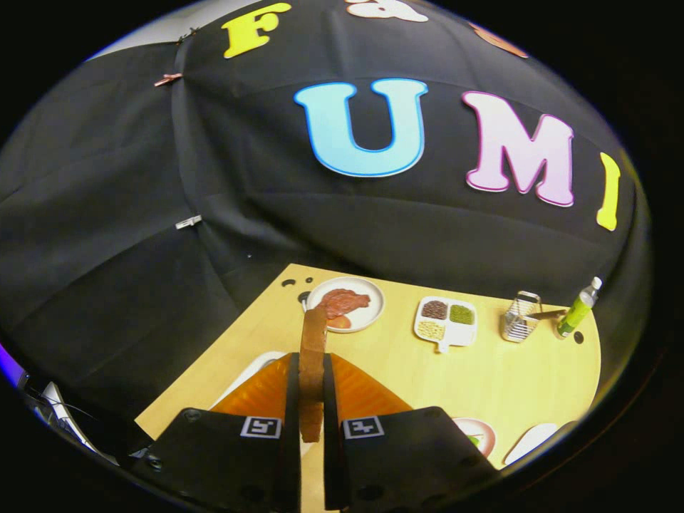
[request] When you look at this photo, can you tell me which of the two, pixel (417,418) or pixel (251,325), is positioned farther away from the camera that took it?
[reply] pixel (251,325)
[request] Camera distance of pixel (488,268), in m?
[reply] 0.608
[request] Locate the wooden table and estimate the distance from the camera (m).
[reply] (494,377), 0.359 m
